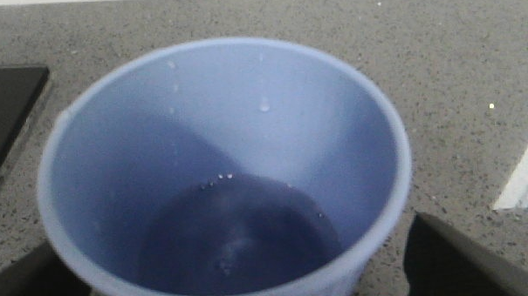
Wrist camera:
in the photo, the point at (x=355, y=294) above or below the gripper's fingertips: Below.
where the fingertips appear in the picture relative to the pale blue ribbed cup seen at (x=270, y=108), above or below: Below.
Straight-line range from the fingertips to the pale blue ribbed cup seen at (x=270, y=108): 4.3 cm.
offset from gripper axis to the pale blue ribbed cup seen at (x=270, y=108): Right by 0.6 cm, then up by 3.2 cm.
